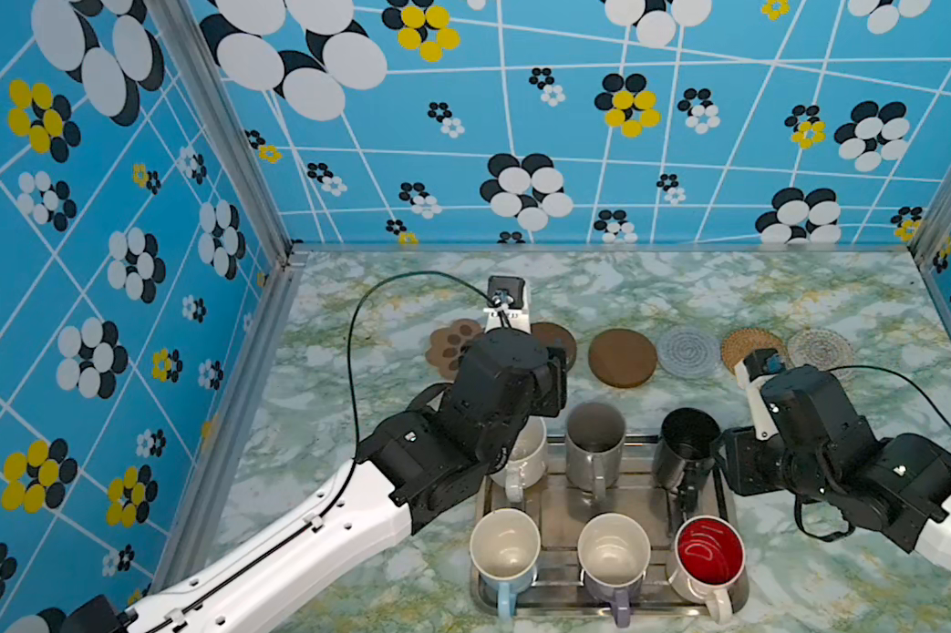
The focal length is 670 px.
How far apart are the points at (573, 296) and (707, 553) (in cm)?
48.1
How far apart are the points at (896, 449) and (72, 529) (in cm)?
86.0
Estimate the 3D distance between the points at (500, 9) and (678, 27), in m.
0.255
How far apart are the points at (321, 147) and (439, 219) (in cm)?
23.4
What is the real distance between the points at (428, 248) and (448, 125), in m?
0.254
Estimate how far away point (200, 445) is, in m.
1.026
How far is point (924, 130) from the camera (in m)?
1.075
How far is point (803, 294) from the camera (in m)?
1.160
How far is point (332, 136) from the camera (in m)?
1.087
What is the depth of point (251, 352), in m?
1.146
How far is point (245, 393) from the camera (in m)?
1.062
